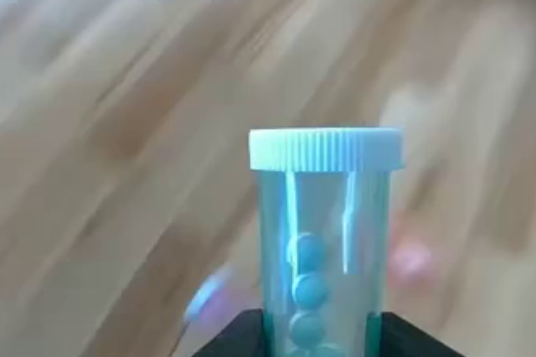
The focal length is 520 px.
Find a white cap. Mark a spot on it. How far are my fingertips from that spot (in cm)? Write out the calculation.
Where the fingertips would meet: pixel (328, 338), depth ≈ 11.0 cm
White cap: pixel (302, 147), depth ≈ 8.9 cm
Ahead = object depth - fingertip depth = 8.9 - 11.0 = -2.1 cm
Right of the fingertips ≈ -0.6 cm
Down from the fingertips ≈ -3.6 cm
Distance = √(ahead² + right² + down²) = √((-2.1)² + (-0.6)² + (-3.6)²) = 4.2 cm
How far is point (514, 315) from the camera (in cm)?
33.7
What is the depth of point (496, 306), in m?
0.338
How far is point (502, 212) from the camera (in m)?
0.371
